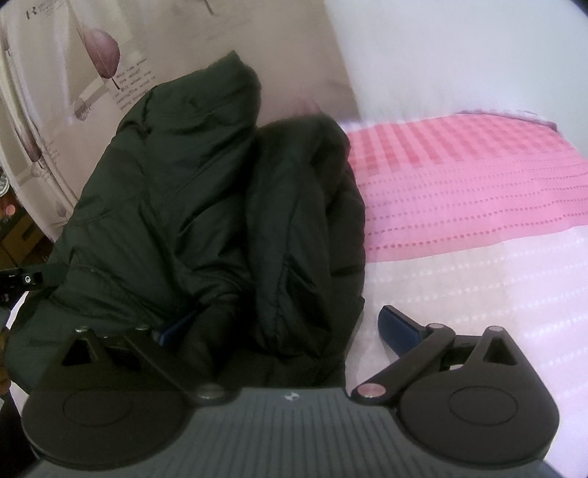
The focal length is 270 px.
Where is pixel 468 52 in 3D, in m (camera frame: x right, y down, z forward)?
(0.295, -0.318, 0.295)

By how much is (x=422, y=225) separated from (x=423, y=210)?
0.021 m

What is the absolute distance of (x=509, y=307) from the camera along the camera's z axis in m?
0.111

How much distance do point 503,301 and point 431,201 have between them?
0.379 ft

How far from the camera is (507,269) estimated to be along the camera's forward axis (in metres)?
0.129

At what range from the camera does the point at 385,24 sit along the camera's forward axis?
1.034 feet

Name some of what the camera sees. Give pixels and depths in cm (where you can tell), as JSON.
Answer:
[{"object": "jacket", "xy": [191, 206]}, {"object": "bed", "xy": [478, 206], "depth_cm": 18.3}]

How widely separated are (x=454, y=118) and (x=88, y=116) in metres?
0.894

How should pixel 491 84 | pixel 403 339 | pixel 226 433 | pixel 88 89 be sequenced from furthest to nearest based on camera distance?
pixel 88 89 → pixel 491 84 → pixel 403 339 → pixel 226 433

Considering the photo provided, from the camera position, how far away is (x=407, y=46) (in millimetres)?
330

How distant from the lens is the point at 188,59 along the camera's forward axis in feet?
1.369

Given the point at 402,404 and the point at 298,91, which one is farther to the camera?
the point at 298,91

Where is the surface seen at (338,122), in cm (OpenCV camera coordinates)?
(8.6, -22.1, 45.4)

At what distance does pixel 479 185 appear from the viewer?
0.660 ft

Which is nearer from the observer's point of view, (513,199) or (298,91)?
(513,199)

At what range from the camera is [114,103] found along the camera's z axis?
1.744 feet

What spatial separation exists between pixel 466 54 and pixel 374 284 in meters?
0.437

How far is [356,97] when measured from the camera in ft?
1.371
